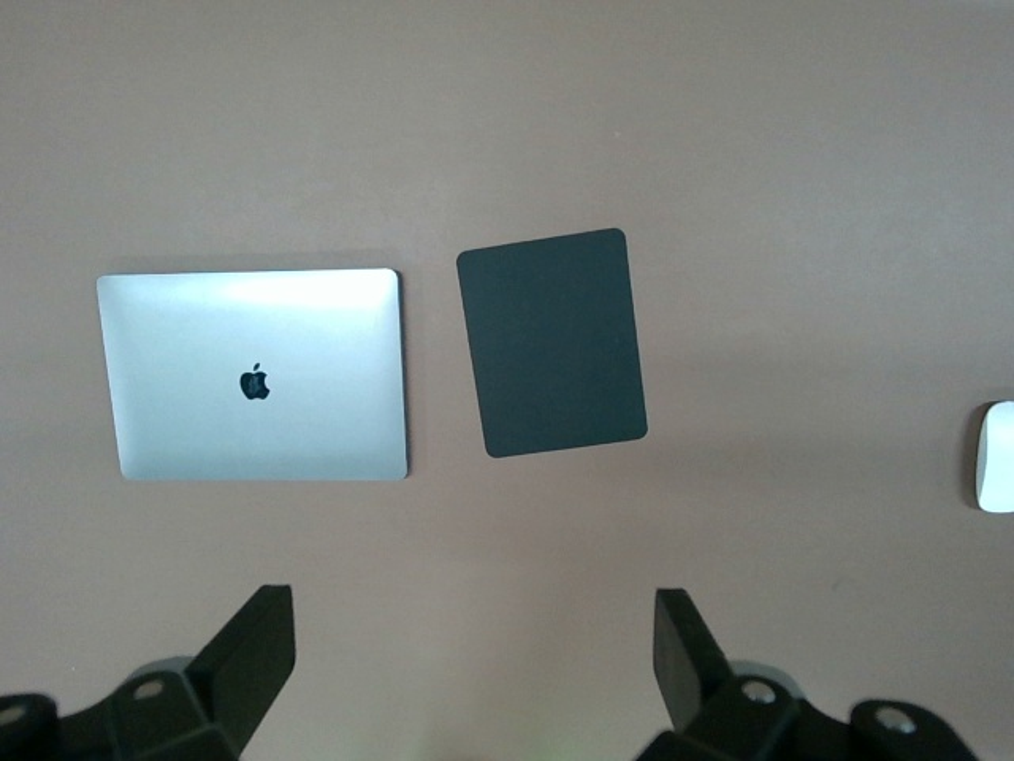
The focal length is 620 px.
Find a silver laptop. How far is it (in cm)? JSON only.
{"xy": [251, 376], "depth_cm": 61.7}
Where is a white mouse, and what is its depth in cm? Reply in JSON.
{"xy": [991, 484], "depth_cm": 59.2}
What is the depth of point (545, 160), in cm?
57.9
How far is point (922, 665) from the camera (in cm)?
64.8
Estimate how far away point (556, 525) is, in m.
0.64
